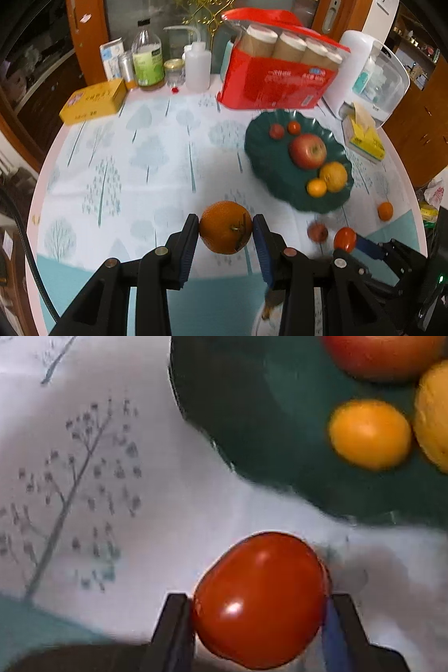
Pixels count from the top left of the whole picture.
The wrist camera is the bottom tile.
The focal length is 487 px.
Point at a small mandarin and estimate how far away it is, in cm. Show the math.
Location: (369, 431)
Endpoints: (328, 435), (411, 435)
Apparent size = 411 - 328 = 83 px
Real size: about 3.8 cm
Depth = focal length * real size / apparent size = 487 * 3.8 / 83 = 22.3 cm
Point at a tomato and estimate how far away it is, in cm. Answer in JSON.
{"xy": [260, 600], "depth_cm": 10.7}
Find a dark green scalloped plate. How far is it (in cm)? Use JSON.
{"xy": [256, 380], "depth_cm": 26.3}
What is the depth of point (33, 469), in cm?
24.7
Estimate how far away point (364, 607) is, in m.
0.192
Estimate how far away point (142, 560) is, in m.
0.212
